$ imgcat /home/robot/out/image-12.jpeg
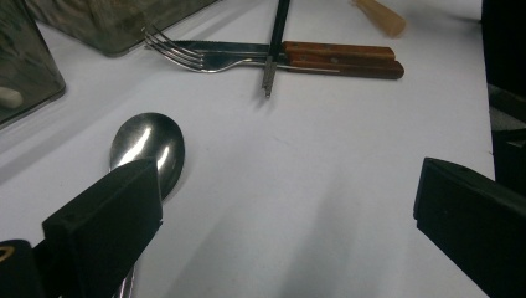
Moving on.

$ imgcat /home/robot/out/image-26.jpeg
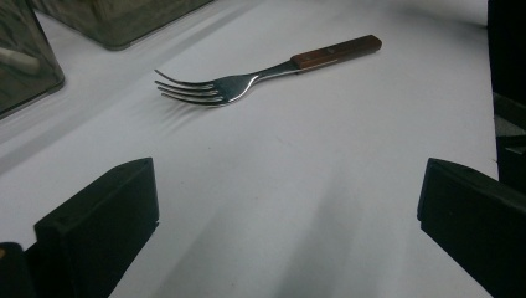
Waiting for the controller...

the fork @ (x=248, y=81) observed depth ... 18.8 centimeters
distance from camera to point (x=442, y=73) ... 24.5 centimeters
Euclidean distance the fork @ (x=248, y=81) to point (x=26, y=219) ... 14.1 centimeters
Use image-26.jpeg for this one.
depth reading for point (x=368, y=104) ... 19.8 centimeters
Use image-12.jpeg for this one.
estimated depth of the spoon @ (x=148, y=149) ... 13.1 centimeters
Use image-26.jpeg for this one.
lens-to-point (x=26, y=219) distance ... 11.4 centimeters
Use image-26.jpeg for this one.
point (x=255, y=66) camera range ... 20.5 centimeters
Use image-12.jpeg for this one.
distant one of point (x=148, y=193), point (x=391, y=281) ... point (x=391, y=281)
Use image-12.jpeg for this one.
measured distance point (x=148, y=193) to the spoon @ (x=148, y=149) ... 6.2 centimeters
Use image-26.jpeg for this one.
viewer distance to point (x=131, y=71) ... 18.0 centimeters
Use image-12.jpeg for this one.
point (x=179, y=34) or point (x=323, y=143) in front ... point (x=323, y=143)
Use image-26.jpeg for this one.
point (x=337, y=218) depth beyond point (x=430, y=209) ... 6.0 centimeters
